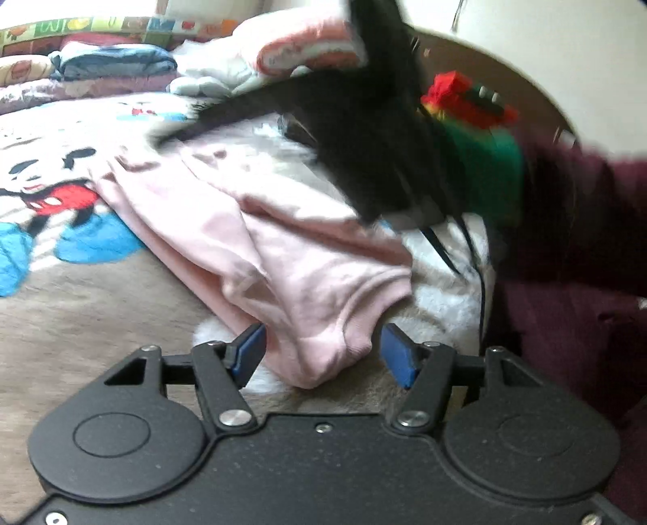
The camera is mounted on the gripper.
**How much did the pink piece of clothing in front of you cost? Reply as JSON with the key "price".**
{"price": "can't tell from the photo"}

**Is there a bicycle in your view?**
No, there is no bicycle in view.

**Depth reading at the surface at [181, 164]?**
Its depth is about 31.5 centimetres.

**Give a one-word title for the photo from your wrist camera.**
Laundry

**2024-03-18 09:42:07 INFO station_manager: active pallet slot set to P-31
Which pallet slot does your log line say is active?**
The active pallet slot is P-31.

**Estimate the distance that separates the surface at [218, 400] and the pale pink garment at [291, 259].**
roughly 18.3 centimetres

